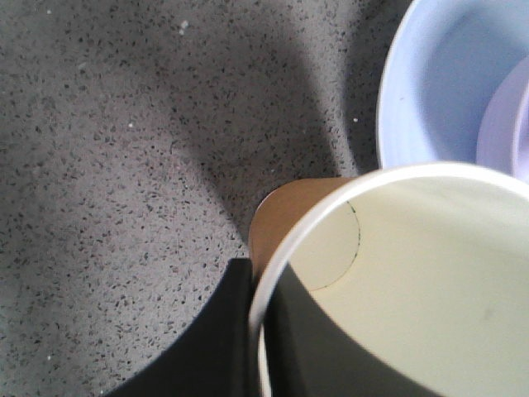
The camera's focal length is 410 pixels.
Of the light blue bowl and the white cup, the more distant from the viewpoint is the light blue bowl.
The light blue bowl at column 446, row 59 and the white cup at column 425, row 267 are 127mm apart.
